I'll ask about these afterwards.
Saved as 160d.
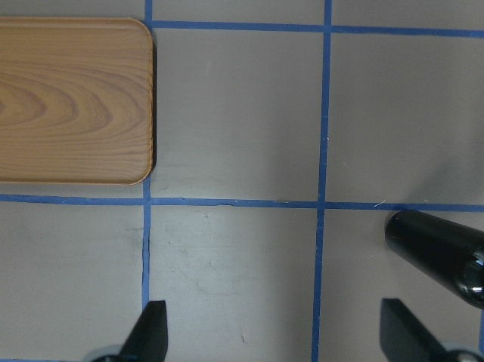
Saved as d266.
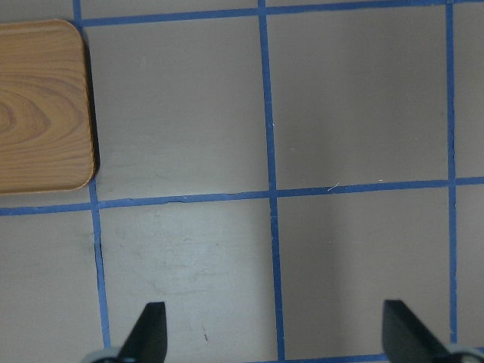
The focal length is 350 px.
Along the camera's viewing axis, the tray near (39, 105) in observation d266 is 0.469 metres out.
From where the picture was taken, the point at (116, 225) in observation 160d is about 0.486 metres away.
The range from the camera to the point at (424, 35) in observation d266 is 0.458 metres.
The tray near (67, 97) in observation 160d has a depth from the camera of 0.473 metres.
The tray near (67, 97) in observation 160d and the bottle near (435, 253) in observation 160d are 0.488 metres apart.
